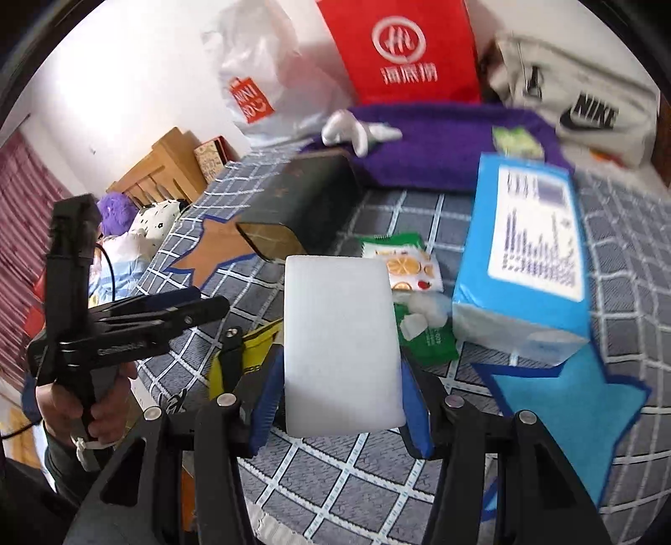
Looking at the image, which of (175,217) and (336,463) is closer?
(336,463)

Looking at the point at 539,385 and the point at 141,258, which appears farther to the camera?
the point at 141,258

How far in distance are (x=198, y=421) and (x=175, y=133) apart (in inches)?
40.43

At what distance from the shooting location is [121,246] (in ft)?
2.442

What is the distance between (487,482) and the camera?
4.16 inches

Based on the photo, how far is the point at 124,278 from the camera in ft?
2.501

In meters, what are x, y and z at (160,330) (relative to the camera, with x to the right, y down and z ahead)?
(-0.104, 0.026, 0.121)

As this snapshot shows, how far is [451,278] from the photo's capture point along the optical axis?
0.195 metres

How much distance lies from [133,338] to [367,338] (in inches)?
5.14

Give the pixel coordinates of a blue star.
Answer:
(566,403)

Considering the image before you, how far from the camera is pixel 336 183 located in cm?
24.0

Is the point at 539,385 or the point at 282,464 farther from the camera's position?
the point at 282,464

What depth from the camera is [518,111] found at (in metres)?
0.255

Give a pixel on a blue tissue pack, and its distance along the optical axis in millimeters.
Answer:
(533,251), 122 millimeters

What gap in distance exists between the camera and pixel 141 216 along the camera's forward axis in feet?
3.851

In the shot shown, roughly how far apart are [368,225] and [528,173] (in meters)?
0.164

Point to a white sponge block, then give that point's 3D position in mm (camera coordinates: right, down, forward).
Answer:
[342, 349], at (1, 26, 101)

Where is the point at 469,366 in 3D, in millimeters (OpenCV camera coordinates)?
(87, 55, 154)

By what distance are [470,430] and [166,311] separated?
17.6 cm

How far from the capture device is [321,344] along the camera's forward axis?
10.2cm
